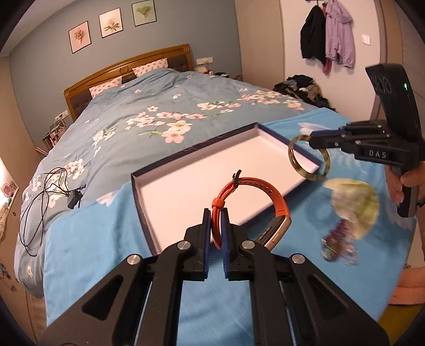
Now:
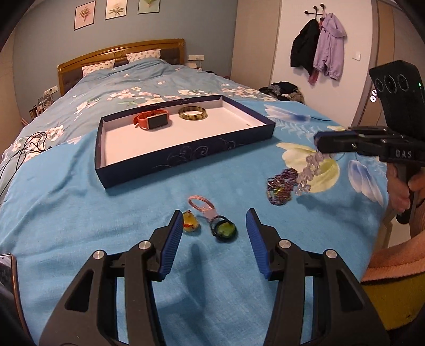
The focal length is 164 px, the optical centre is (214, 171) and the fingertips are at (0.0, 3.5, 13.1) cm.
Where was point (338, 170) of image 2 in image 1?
[377, 202]
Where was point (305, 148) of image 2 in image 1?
[349, 182]
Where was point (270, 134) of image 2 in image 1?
[316, 172]
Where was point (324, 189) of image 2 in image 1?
[366, 230]
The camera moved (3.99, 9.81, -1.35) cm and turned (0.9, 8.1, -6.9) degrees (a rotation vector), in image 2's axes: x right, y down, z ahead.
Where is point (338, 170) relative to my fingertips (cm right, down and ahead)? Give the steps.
Same point in image 1: (377, 202)
Lens distortion: too large to triangulate
Estimated depth: about 23.9 cm
Right of the camera: about 22.9 cm
Down from the camera: about -0.2 cm
From the fingertips = (right, down, depth) - fingertips = (22.9, -0.2, 23.9) - (0.0, 3.5, 13.1) = (22.9, -3.7, 10.8) cm
Between the fingers? no
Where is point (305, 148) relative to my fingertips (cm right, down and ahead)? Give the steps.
Same point in image 1: (349, 182)
Lens distortion: too large to triangulate
Estimated depth: about 28.4 cm
Right of the camera: about 18.0 cm
Down from the camera: about -4.6 cm
From the fingertips = (right, down, depth) - fingertips = (18.0, -4.6, 28.4) - (0.0, 3.5, 13.1) = (18.0, -8.1, 15.3) cm
Between the fingers? no
